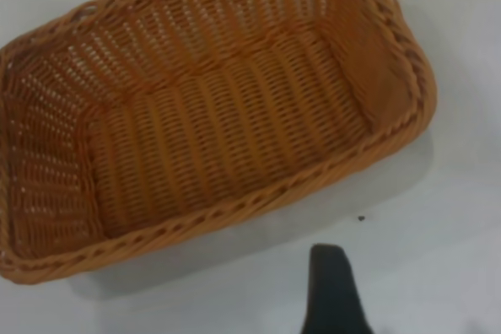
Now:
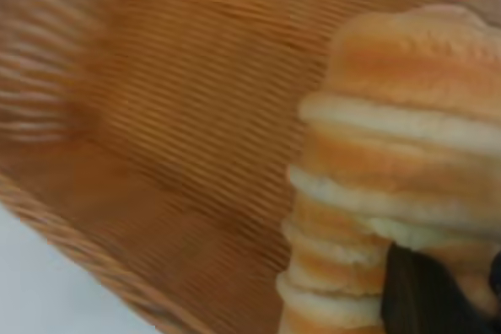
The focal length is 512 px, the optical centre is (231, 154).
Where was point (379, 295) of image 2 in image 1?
moved
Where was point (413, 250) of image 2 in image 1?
moved
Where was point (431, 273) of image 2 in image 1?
on the gripper
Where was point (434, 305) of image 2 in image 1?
on the gripper
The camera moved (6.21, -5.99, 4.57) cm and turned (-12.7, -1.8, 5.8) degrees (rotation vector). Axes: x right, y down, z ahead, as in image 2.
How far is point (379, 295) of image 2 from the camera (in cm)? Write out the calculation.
Match in image 1: it moved, so can't triangulate
Depth ≈ 10.9 cm
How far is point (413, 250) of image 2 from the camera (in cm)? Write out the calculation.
Match in image 1: it moved, so can't triangulate
Depth ≈ 10.2 cm
